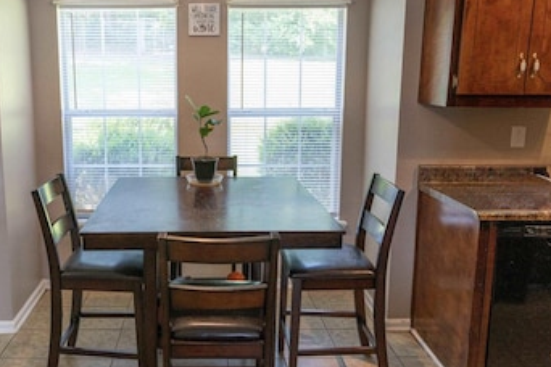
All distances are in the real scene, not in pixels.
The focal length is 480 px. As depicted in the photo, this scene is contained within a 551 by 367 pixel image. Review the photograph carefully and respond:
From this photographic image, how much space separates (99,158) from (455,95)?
2243mm

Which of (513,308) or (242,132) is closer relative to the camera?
(513,308)

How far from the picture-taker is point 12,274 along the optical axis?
2.71 m

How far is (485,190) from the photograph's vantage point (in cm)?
271

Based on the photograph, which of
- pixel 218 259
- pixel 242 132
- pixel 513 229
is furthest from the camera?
pixel 242 132

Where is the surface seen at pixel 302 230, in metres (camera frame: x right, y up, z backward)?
(0.09, -0.18, -1.96)

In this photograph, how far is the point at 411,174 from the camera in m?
2.92

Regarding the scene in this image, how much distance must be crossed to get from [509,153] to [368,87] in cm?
92

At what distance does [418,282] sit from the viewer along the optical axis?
9.92 feet

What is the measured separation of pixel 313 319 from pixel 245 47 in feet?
5.96

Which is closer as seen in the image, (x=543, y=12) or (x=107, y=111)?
(x=543, y=12)

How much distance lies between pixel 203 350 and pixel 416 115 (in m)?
1.80

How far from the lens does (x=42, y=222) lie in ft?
6.62

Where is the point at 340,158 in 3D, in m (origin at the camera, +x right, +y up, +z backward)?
(0.43, 0.18, -3.49)

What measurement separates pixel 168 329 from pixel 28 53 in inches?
86.8

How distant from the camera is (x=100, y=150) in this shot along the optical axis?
3.23 meters

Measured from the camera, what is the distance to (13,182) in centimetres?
269

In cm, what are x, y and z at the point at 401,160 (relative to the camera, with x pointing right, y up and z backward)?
(70, 14, -289)

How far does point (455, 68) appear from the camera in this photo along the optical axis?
2516mm

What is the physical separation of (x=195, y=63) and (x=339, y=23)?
100 cm

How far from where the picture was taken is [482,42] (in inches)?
98.1

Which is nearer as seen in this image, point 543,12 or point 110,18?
point 543,12

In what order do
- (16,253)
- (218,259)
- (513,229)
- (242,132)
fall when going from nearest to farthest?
(218,259), (513,229), (16,253), (242,132)
